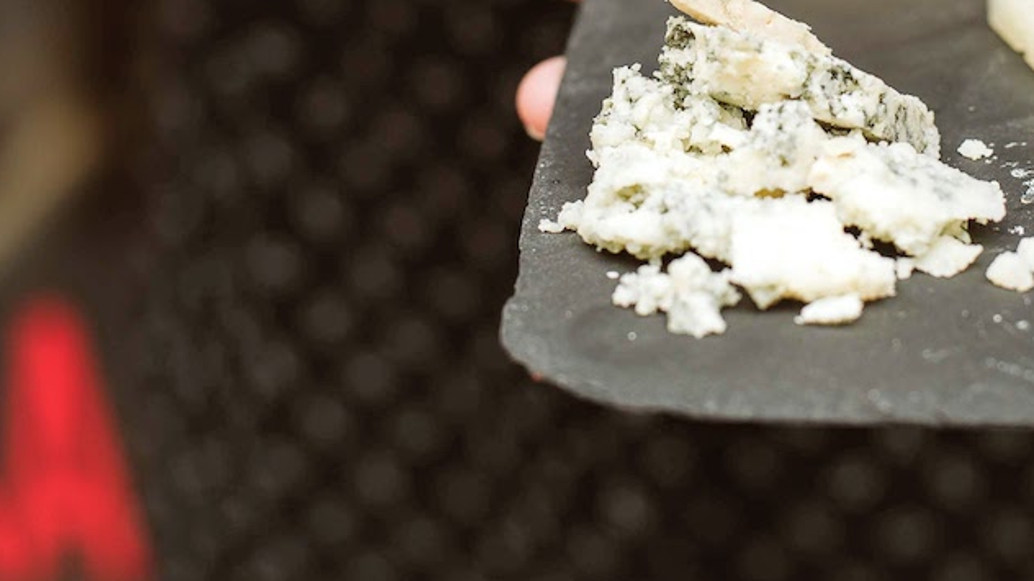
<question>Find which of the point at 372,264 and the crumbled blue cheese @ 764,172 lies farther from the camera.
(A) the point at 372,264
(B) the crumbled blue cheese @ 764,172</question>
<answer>(A) the point at 372,264</answer>
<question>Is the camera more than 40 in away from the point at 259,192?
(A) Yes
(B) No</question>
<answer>(B) No</answer>
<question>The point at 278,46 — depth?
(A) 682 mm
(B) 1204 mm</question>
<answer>(A) 682 mm</answer>
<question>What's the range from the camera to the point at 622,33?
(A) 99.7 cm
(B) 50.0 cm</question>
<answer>(B) 50.0 cm</answer>
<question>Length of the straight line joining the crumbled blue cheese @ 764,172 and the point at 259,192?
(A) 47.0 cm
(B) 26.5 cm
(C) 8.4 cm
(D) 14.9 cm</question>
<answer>(B) 26.5 cm</answer>
